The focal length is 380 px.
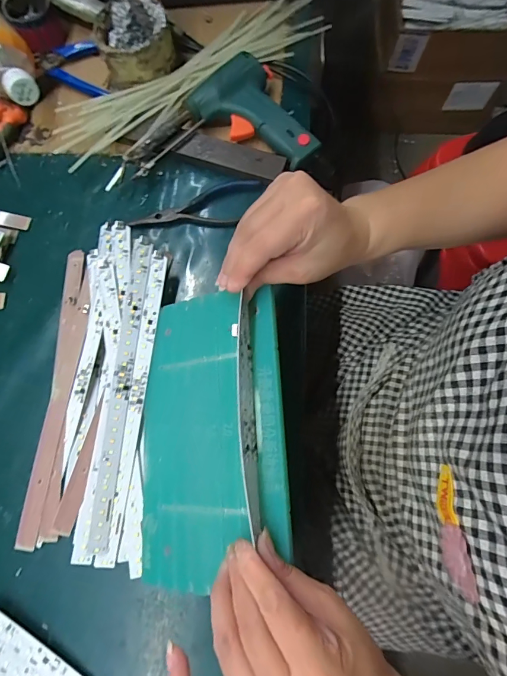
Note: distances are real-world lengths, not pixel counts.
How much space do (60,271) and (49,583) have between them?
298mm

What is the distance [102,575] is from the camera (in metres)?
0.324

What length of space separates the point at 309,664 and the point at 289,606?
2.6cm

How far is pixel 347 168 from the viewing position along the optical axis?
50.91 inches

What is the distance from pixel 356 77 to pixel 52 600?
124.5 centimetres

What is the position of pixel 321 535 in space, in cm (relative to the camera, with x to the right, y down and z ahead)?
(7.5, 21.9, 42.5)

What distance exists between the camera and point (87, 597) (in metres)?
0.322

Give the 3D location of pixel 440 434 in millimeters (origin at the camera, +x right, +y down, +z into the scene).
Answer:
(127, 65, 260)

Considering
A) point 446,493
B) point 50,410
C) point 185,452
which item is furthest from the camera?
point 50,410

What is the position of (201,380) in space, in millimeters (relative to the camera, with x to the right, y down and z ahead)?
(-45, 37, 326)

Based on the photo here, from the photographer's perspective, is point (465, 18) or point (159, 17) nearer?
point (159, 17)

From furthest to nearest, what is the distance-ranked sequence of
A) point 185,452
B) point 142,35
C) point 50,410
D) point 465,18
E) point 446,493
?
point 465,18 > point 142,35 > point 50,410 > point 185,452 > point 446,493

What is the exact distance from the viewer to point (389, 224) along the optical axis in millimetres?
301

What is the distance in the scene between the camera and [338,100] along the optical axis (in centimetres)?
108.8

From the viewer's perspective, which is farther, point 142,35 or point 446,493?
point 142,35

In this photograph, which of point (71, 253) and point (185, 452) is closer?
point (185, 452)

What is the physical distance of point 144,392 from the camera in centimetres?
35.6

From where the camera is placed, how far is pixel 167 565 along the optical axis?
30.6 centimetres

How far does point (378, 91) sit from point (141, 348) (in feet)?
3.580

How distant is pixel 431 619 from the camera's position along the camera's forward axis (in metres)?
0.374

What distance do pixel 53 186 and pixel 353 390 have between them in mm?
435

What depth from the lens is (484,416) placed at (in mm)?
222

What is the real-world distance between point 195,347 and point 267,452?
112mm
